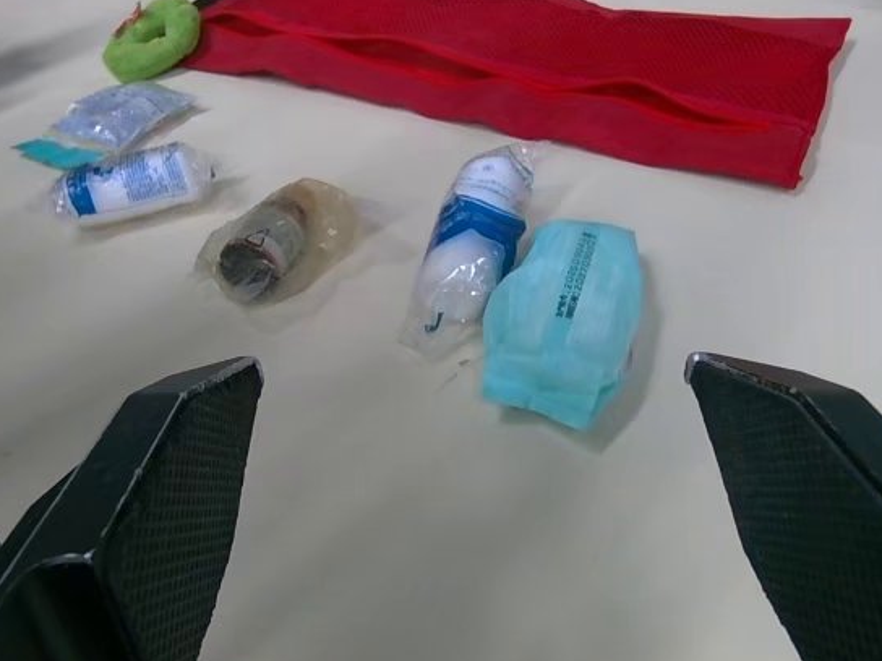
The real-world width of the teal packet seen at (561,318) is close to 4.8 cm.
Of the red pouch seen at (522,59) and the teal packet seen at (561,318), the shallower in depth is the teal packet.
